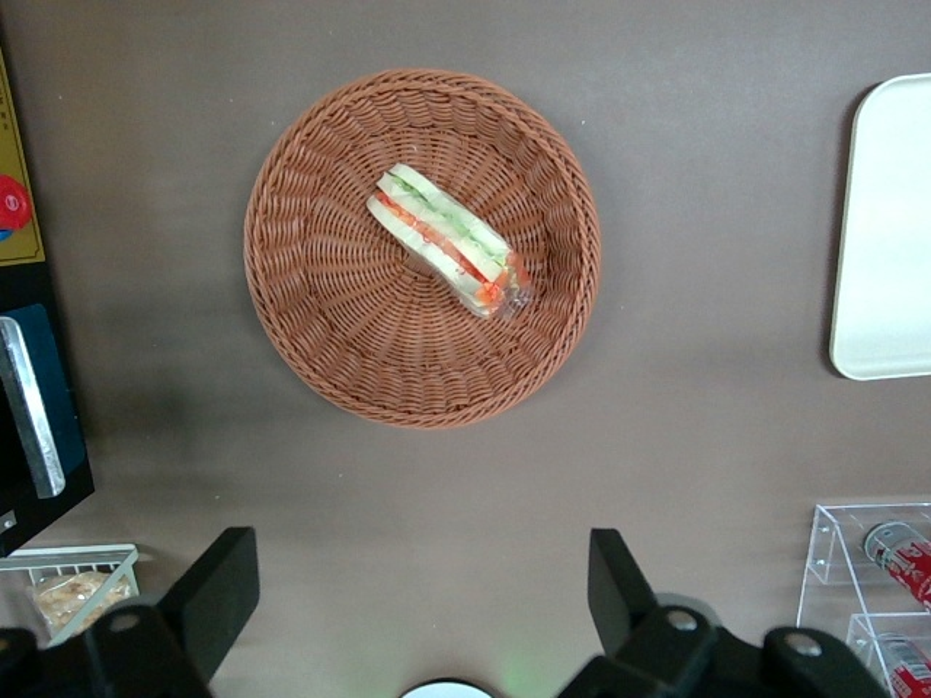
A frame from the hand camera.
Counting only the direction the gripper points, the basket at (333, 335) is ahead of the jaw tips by 0.369 m.
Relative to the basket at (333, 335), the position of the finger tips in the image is lower.
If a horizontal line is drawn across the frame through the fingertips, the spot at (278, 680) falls below it.
